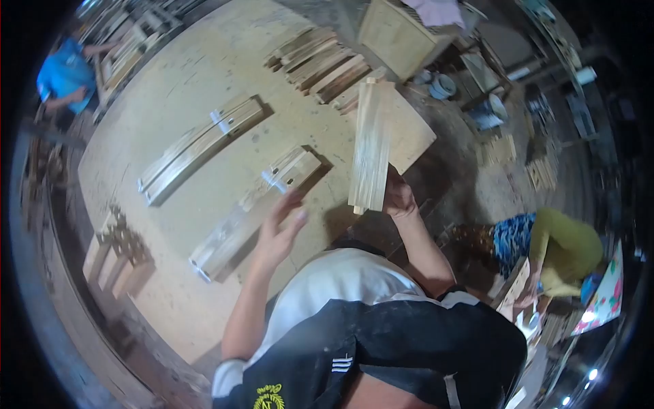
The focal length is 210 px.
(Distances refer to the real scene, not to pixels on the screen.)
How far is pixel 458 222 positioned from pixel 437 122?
0.839 m

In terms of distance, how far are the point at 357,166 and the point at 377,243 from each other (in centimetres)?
115.8

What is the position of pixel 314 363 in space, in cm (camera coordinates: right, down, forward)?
(-1.8, 18.1, 19.4)

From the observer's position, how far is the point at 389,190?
358 millimetres

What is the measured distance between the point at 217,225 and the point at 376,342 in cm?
46.4

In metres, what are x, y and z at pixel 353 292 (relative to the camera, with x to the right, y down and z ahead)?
(0.034, 0.124, 0.290)

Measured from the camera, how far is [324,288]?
0.315m

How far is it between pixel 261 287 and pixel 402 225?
0.313 metres

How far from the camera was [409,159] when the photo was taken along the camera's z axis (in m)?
0.594

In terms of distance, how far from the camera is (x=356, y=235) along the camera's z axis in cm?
138.7

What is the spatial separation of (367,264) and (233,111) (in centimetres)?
50.3

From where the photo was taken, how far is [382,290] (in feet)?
1.006

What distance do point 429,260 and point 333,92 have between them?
1.756 feet

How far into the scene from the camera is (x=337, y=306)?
27.3 centimetres

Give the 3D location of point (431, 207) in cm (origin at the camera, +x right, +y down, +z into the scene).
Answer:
(78.4, -0.4, 149.6)

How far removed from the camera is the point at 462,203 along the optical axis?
1.498m

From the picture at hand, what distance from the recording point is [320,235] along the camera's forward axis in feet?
1.831

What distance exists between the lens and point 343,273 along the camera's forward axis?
33.5 centimetres
